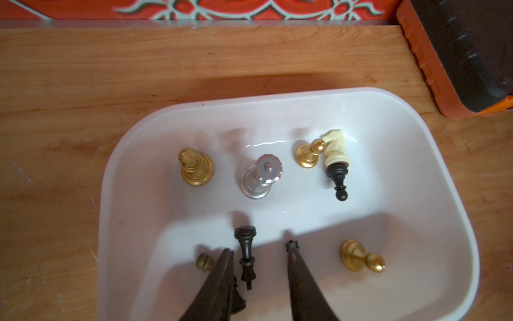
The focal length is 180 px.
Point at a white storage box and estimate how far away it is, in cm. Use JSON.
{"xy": [304, 110], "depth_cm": 15.6}
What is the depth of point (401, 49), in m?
0.270
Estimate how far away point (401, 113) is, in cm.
15.8
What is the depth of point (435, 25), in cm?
23.9
